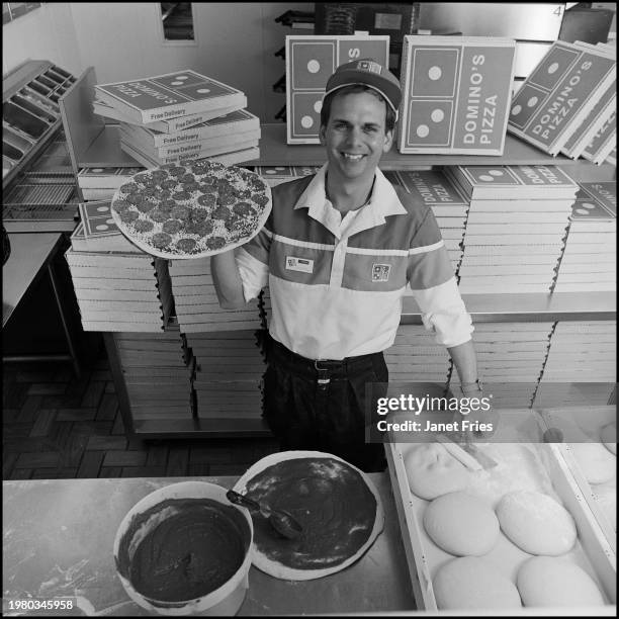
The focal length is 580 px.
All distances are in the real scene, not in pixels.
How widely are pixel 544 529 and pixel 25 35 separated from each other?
424 centimetres

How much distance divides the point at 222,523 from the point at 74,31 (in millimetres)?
5400

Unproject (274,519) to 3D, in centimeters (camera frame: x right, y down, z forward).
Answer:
(-8, 47, 128)

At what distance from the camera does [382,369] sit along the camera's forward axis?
2.01 m

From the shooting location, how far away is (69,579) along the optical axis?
1287mm

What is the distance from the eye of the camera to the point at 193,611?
1017mm

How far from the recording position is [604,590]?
43.5 inches

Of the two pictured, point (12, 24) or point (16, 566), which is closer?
point (16, 566)

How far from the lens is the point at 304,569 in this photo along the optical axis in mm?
1243

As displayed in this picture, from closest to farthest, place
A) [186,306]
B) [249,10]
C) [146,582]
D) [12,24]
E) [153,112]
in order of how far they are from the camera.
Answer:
[146,582], [153,112], [186,306], [12,24], [249,10]

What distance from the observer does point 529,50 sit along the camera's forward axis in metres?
5.23

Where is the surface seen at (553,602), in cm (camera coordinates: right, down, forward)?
(46, 55, 109)

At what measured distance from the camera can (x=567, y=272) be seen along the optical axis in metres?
2.50

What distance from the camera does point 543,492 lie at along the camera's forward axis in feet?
4.36

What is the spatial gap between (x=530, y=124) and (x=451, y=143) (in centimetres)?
41

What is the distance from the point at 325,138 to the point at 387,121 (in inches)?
6.8

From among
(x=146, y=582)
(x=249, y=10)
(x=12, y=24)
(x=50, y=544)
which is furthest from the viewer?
(x=249, y=10)

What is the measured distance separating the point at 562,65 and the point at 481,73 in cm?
43

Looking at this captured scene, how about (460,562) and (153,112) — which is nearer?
(460,562)

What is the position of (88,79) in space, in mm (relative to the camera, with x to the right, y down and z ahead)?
(-981, -1021, 2555)

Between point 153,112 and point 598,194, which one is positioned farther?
point 598,194

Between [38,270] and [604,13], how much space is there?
15.8 feet

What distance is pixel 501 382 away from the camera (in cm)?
274
